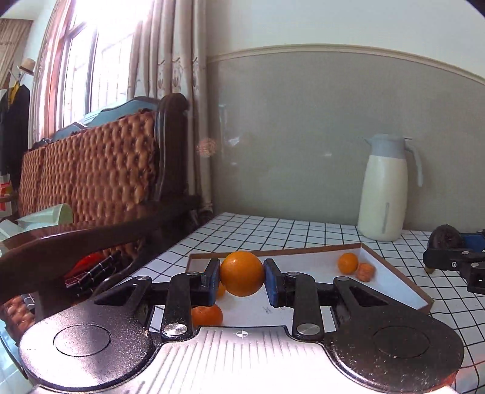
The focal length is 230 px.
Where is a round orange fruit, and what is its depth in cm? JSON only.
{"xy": [241, 272], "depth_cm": 12.8}
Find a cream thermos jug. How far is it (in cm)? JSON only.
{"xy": [384, 189], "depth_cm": 47.7}
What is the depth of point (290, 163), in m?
0.684
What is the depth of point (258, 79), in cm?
64.8
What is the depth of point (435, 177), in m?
0.519
